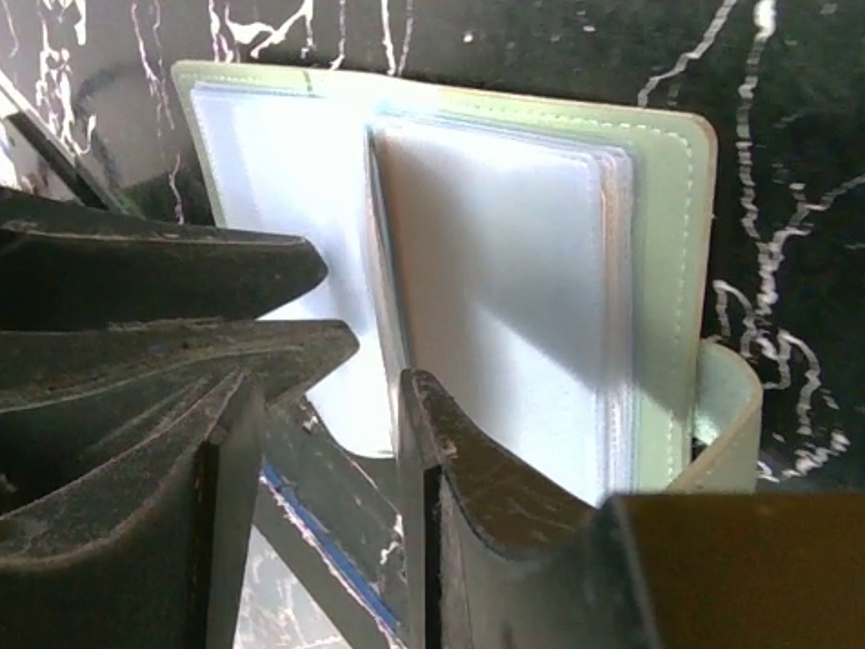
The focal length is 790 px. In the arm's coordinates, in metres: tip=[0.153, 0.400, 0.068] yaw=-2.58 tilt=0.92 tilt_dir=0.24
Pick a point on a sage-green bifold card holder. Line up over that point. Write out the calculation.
Sage-green bifold card holder: at (502, 213)
Going straight down, the gripper lands at: (492, 296)
Gap right in the picture ≈ 0.000 m
Gap up in the picture ≈ 0.021 m
Picture right, in the arm's axes = (cos(yaw), sin(yaw)) = (cos(-2.58), sin(-2.58)) = (-0.846, -0.533)
Picture up, in the arm's axes = (-sin(yaw), cos(yaw)) = (0.533, -0.846)
Move = gap right · picture right + gap up · picture up = 0.000 · (-0.846, -0.533) + 0.021 · (0.533, -0.846) = (0.011, -0.018) m
Target = tip + move = (0.153, 0.400) + (0.011, -0.018) = (0.164, 0.382) m
Length of the move = √(0.011² + (-0.018)²) = 0.021 m
Lined up already (within 0.02 m)? 0.021 ≥ 0.02, so no
